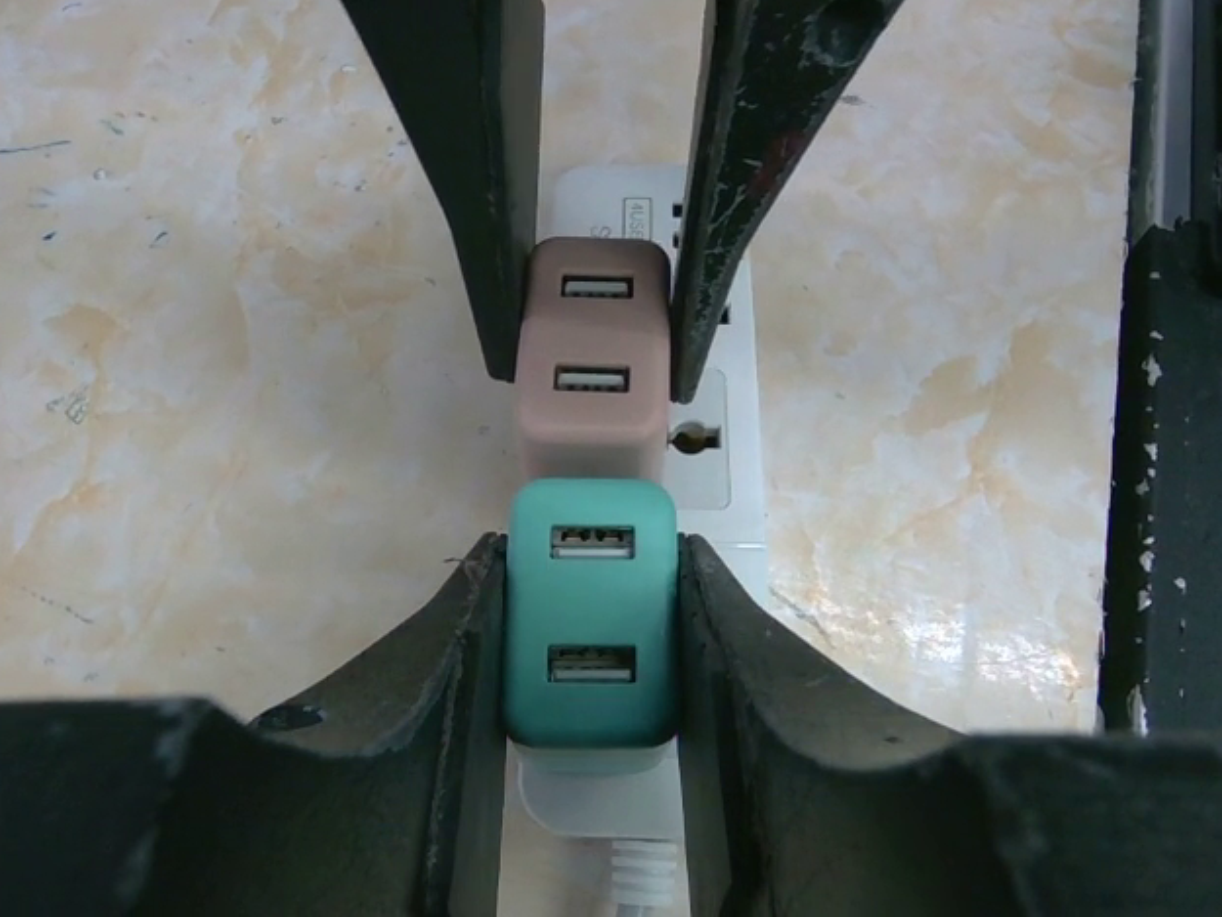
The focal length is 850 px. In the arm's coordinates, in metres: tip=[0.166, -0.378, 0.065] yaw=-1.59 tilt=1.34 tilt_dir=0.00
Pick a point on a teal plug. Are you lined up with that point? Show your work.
Teal plug: at (589, 697)
Where the gripper would land if lowered straight down: (594, 557)
Error right in the picture ≈ 0.001 m
Error up in the picture ≈ -0.029 m
Picture right, in the arm's axes = (cos(yaw), sin(yaw)) = (cos(-1.59), sin(-1.59)) = (-0.019, -1.000)
Picture up, in the arm's axes = (-sin(yaw), cos(yaw)) = (1.000, -0.019)
Move = error right * picture right + error up * picture up = 0.001 * (-0.019, -1.000) + (-0.029) * (1.000, -0.019) = (-0.029, 0.000) m
Target = tip + move = (0.166, -0.378) + (-0.029, 0.000) = (0.137, -0.378) m
Length of the move = sqrt((-0.029)^2 + 0.000^2) = 0.029 m
Lined up (within 0.02 m)? 0.029 >= 0.02, so no
